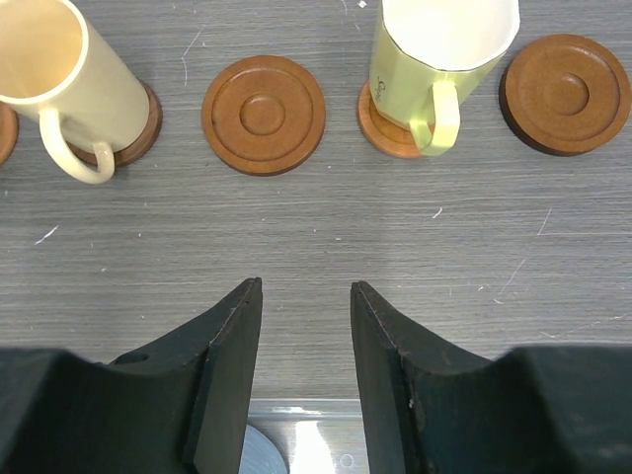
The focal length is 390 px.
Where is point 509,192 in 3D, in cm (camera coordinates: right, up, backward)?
(17.3, 4.3, -33.6)

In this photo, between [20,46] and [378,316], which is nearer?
[378,316]

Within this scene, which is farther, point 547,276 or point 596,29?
point 596,29

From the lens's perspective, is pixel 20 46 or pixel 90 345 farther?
pixel 90 345

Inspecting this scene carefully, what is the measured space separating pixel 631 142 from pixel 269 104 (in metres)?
0.323

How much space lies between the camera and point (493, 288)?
32.5 centimetres

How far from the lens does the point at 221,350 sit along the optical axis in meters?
0.083

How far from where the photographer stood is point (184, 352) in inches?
3.06

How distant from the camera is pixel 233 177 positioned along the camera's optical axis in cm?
34.2

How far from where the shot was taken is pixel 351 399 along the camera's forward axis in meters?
0.314

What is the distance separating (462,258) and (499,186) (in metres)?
0.072

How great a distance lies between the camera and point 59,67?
303 millimetres

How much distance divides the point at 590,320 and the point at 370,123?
0.248 meters

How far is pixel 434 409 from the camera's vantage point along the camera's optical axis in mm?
54

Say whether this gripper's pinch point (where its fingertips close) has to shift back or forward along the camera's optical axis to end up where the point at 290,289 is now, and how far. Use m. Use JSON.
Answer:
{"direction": "forward", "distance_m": 0.178}

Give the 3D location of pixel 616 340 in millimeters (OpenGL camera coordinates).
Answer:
(253, -82, -317)

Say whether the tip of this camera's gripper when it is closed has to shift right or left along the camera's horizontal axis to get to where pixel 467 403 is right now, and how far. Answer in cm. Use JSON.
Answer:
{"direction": "right", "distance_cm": 2.1}

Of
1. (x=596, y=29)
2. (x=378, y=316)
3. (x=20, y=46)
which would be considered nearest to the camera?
(x=378, y=316)

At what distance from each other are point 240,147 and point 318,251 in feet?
0.368

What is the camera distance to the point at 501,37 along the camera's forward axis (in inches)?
8.84

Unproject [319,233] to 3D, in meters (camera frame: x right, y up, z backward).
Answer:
(0.007, 0.007, -0.334)

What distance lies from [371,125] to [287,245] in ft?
0.418

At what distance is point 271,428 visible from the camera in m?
0.312

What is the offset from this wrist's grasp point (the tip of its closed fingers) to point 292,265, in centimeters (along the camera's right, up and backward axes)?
(-1.3, -0.2, -18.1)

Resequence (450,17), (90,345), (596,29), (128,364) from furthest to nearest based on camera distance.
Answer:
(596,29), (90,345), (450,17), (128,364)

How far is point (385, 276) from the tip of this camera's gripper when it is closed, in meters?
0.191

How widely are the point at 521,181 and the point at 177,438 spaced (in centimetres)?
35.4
